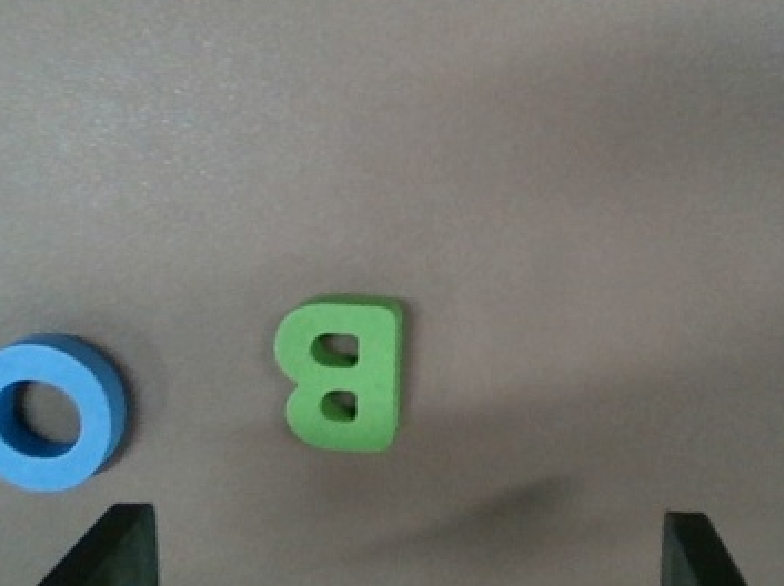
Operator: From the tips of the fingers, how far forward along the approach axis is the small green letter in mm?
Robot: 17mm.
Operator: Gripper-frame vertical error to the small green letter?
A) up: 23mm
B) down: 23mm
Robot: A
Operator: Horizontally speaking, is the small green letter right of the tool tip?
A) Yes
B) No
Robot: B
